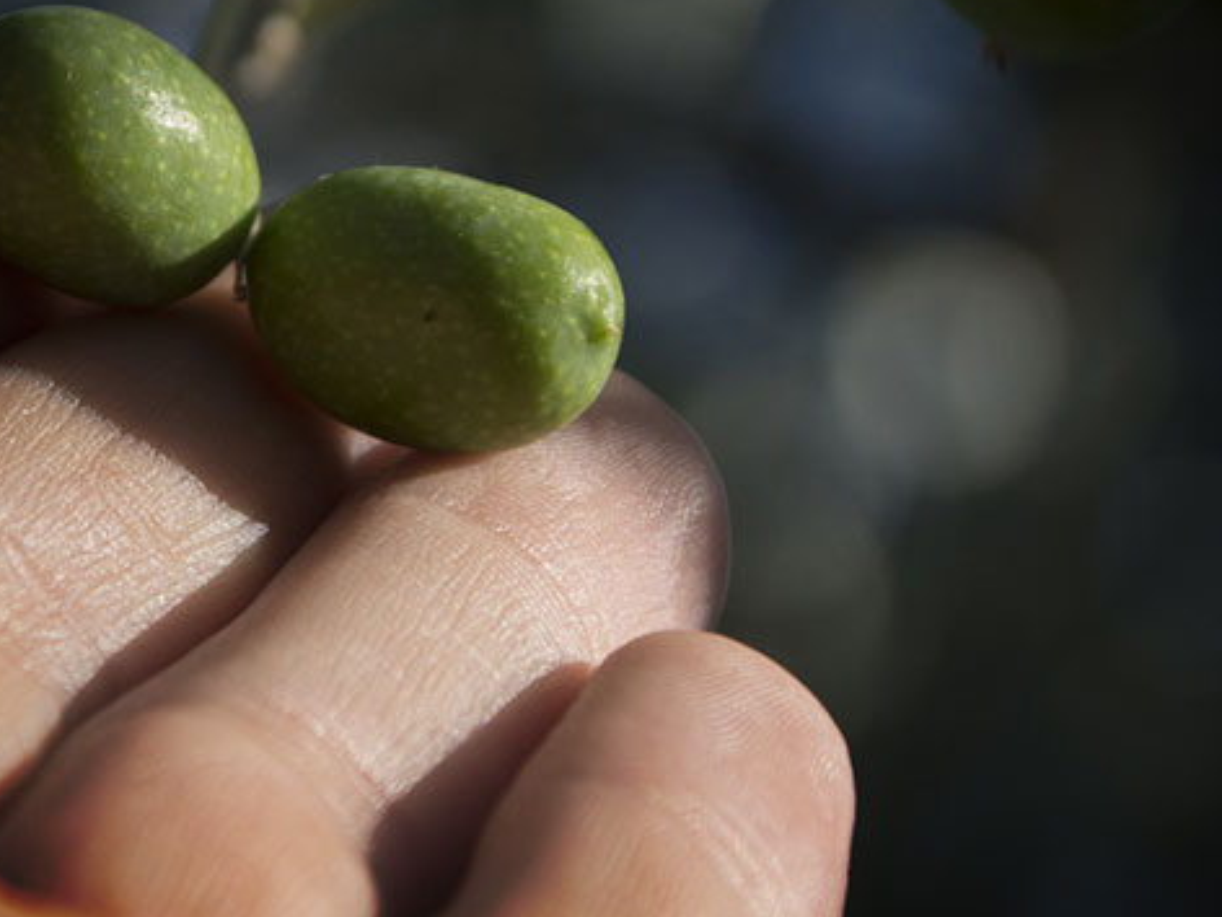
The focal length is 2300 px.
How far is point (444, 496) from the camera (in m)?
0.152
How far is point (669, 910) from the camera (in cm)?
12.7
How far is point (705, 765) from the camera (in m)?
0.133
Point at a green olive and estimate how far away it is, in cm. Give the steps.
Pixel: (436, 306)
Edge pixels: (247, 262), (617, 348)
Size in pixels = √((617 − 247)² + (348 − 262)²) = 380 px
Actual size ≈ 2.3 cm
Depth = focal length × actual size ÷ size in pixels = 2300 × 2.3 ÷ 380 = 13.9 cm
